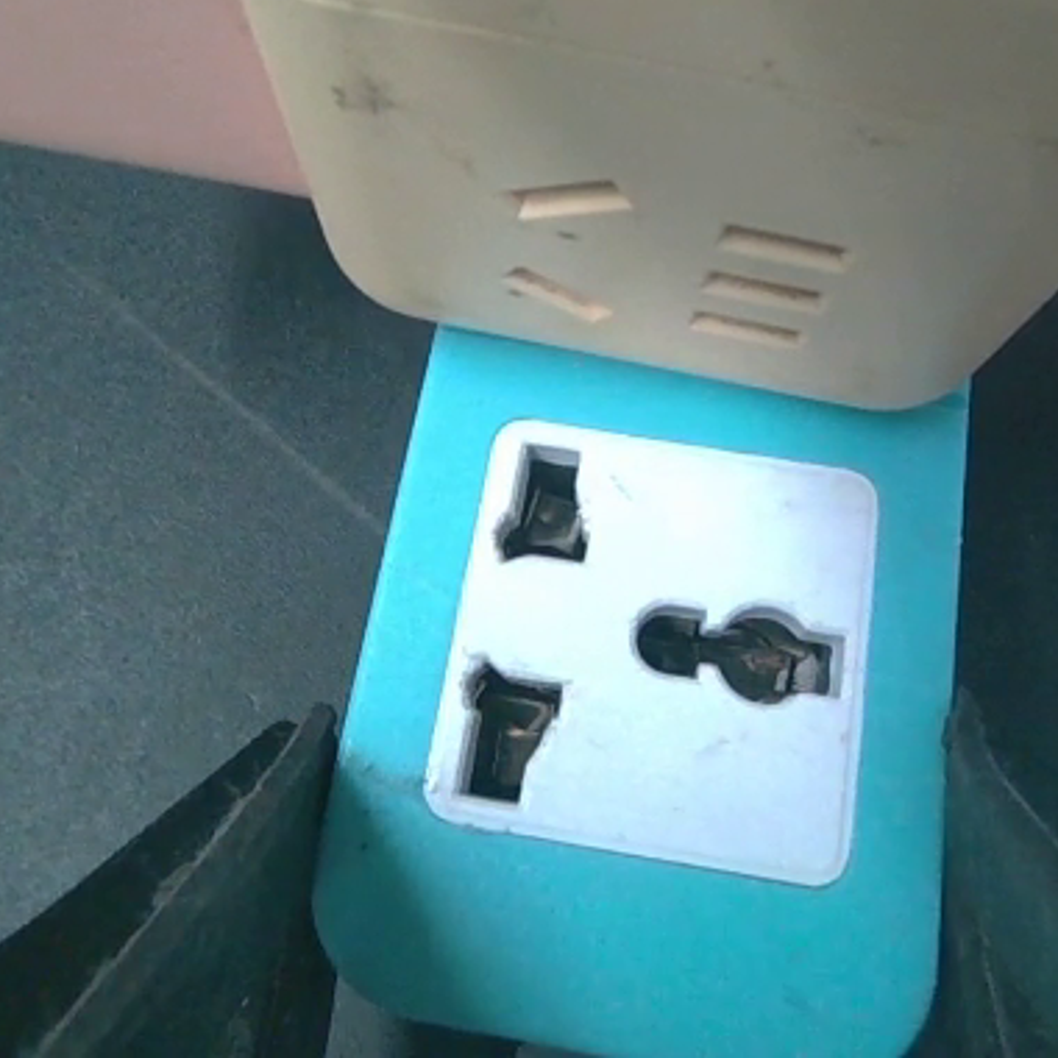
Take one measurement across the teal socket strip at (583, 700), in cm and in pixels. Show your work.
Physical size ≈ 4.7 cm
Edges: (355, 674), (942, 741)
Apparent size = √((942 - 355)² + (741 - 674)²) = 591 px
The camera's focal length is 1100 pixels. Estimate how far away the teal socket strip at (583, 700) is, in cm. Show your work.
Depth = focal length · physical size / apparent size = 1100 · 4.7 / 591 = 8.7 cm
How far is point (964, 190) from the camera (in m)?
0.06
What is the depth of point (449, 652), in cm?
8.8
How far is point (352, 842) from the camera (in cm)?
8.3
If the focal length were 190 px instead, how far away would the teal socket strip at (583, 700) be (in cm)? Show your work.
Depth = focal length · physical size / apparent size = 190 · 4.7 / 591 = 1.5 cm
